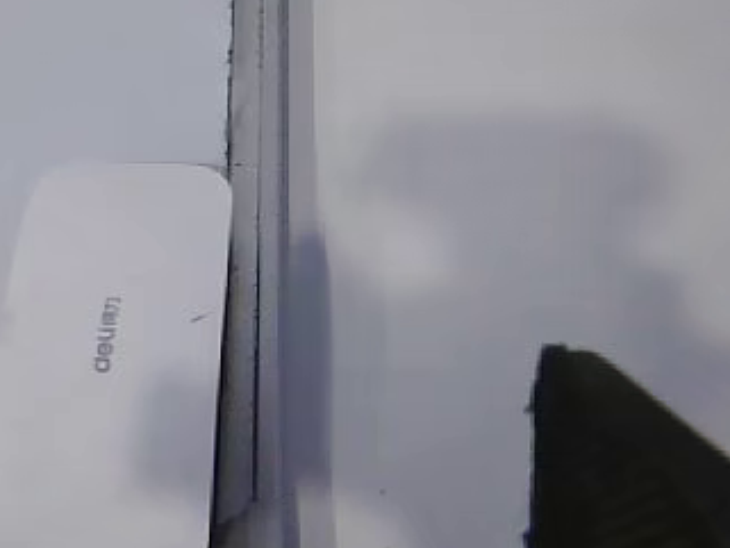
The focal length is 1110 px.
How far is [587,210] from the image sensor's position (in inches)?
14.58

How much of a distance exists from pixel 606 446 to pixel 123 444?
195 millimetres

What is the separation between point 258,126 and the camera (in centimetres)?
37.1

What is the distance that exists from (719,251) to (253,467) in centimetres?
16.4

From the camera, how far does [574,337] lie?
34.5cm

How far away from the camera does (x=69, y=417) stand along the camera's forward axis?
280 millimetres

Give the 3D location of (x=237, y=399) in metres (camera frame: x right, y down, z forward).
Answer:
(-0.035, 0.035, 0.310)

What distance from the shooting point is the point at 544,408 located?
0.12 m

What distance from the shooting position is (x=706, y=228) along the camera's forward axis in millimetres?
368

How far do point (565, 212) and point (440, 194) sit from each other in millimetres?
40

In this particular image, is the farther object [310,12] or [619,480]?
[310,12]

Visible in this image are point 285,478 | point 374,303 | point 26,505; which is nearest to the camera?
point 26,505

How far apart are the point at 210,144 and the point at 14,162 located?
0.215 ft

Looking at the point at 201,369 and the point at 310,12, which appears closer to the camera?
the point at 201,369

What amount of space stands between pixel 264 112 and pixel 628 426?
0.29m

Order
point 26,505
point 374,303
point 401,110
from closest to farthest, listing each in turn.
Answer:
point 26,505 → point 374,303 → point 401,110

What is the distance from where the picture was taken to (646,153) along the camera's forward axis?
1.261 feet

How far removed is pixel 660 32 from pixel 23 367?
26.1cm

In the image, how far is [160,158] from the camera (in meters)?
0.36

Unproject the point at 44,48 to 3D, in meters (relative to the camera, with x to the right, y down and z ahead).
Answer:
(-0.115, -0.081, 0.389)

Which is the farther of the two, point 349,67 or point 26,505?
point 349,67

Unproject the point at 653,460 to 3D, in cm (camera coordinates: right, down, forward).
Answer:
(2.4, 1.5, 9.7)

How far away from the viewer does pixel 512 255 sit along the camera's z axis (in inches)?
14.16
